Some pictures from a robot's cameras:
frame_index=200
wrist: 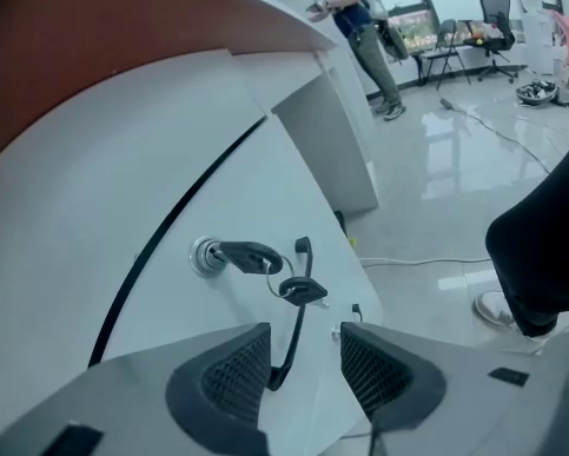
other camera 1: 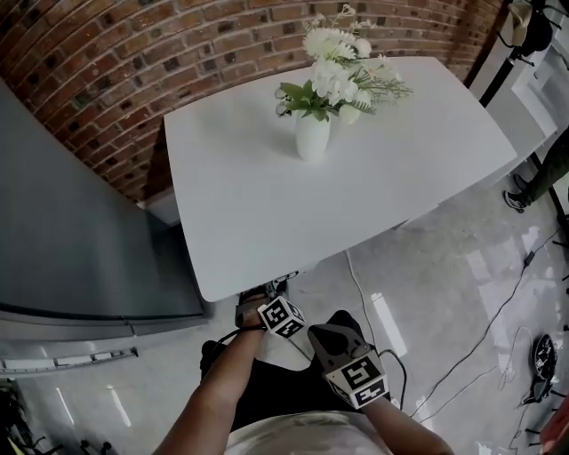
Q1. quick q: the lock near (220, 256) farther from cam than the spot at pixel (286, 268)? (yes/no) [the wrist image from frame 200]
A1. no

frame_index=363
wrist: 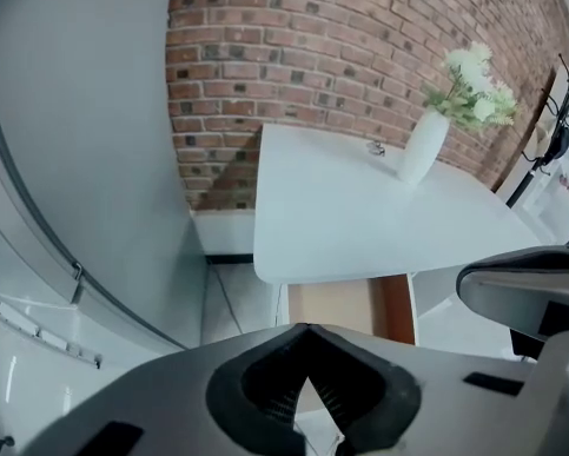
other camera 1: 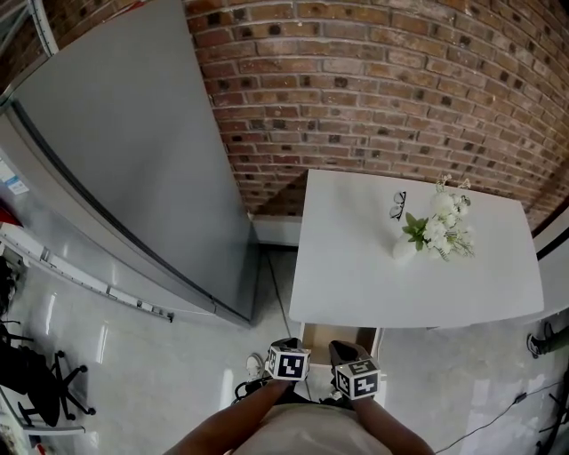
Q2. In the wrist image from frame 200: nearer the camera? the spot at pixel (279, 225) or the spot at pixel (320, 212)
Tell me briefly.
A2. Pretty sure it's the spot at pixel (279, 225).

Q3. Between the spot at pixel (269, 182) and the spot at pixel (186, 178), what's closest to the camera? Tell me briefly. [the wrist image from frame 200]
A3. The spot at pixel (186, 178) sits closer.

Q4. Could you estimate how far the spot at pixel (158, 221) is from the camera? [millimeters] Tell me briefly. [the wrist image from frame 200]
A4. It's about 75 millimetres away.

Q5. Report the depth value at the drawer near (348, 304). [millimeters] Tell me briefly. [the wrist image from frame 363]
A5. Looks like 400 millimetres.

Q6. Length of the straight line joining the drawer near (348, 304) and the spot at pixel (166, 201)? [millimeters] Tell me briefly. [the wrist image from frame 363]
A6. Just about 606 millimetres.

